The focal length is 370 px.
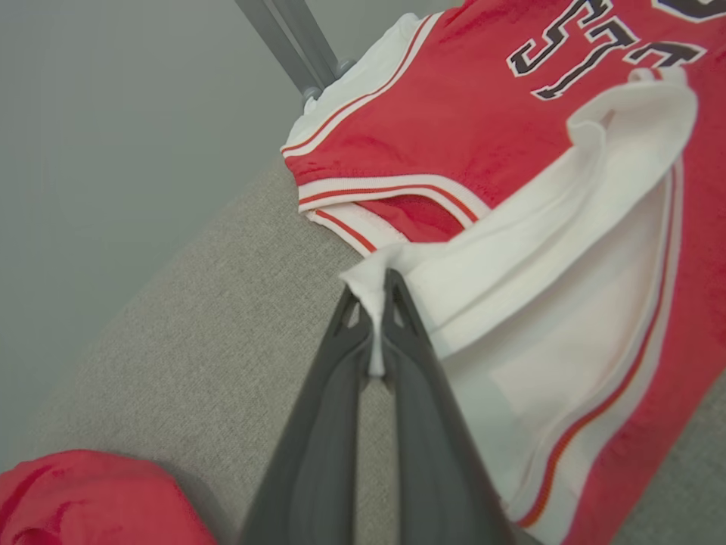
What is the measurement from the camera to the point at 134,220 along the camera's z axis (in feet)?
1.78

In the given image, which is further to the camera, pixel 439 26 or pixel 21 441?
pixel 21 441

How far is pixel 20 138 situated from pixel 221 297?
0.40 m

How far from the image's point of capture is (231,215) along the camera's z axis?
0.30 metres

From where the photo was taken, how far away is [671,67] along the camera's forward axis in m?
0.15

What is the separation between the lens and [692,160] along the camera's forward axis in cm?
13.2

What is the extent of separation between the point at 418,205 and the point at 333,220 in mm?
52

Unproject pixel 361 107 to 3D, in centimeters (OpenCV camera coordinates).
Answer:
(-0.1, -11.4, 25.1)

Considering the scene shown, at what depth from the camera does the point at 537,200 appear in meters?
0.11

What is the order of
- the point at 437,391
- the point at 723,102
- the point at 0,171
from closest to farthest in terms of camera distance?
the point at 437,391 < the point at 723,102 < the point at 0,171

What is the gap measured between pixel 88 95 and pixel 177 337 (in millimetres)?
381

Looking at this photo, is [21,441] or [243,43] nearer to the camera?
[21,441]

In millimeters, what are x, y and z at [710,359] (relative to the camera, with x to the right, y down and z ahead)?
(115, 29, 118)

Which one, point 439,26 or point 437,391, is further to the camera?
point 439,26

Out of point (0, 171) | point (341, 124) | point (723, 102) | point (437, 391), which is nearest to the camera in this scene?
point (437, 391)

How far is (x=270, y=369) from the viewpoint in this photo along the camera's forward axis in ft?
0.63

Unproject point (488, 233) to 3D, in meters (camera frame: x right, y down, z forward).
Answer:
(0.039, -0.012, 0.114)

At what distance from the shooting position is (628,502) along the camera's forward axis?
0.371 ft

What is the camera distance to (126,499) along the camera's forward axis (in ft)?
0.56

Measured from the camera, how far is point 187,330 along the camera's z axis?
0.24m

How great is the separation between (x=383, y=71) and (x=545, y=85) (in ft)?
0.42

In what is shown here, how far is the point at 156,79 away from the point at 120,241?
240mm

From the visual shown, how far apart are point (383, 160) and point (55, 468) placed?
0.26 meters
